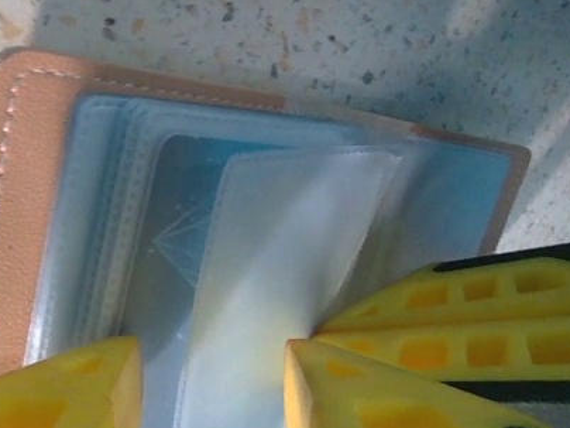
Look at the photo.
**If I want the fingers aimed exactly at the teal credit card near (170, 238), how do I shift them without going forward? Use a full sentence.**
The move is 8 mm to the left and 18 mm up.

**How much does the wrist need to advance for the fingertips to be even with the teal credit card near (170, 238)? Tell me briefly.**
13 mm.

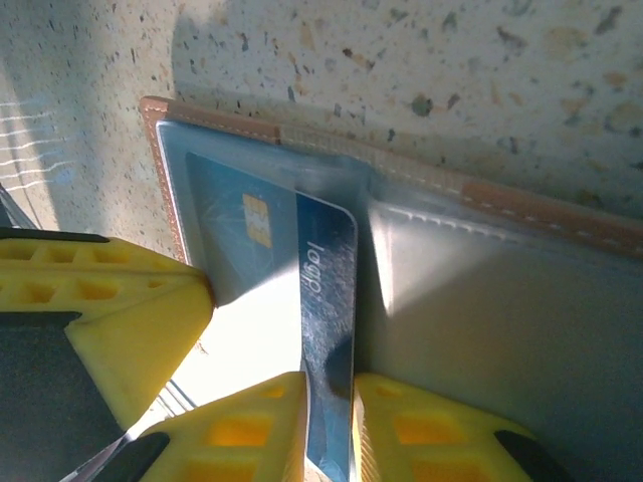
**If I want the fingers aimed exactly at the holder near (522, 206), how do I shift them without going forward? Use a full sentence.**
The move is 27 mm to the right and 52 mm up.

